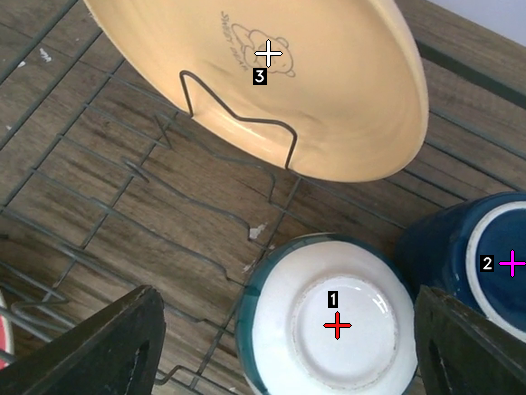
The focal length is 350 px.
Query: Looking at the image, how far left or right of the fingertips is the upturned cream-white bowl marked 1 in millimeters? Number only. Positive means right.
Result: 24
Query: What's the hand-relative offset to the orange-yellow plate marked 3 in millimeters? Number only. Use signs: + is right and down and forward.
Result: [-12, -52, 137]
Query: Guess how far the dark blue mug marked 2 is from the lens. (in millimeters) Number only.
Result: 177
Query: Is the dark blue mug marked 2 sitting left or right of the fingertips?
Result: right
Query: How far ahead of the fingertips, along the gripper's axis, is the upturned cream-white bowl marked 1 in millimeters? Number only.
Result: 57
